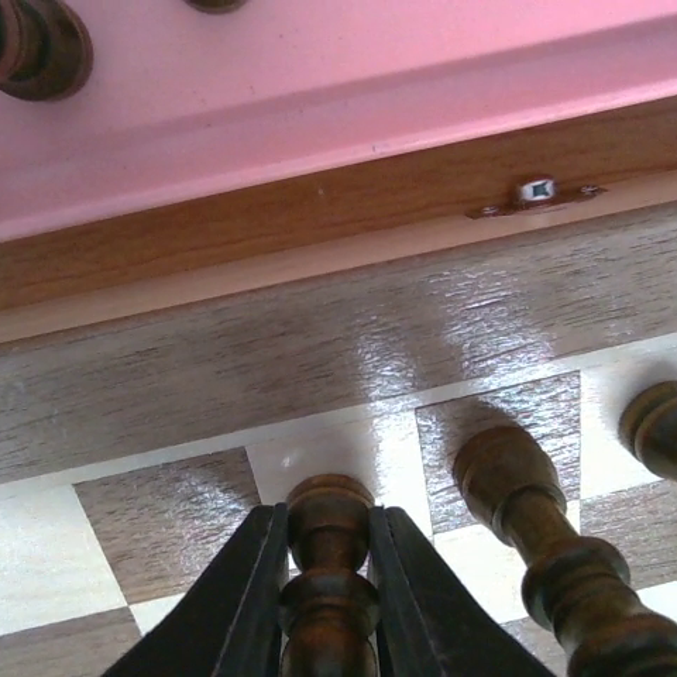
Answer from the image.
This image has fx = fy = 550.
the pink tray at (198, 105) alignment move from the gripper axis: left: 23 millimetres, then up: 68 millimetres
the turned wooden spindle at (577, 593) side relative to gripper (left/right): right
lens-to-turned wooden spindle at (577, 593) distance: 70 millimetres
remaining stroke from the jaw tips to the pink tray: 31 millimetres
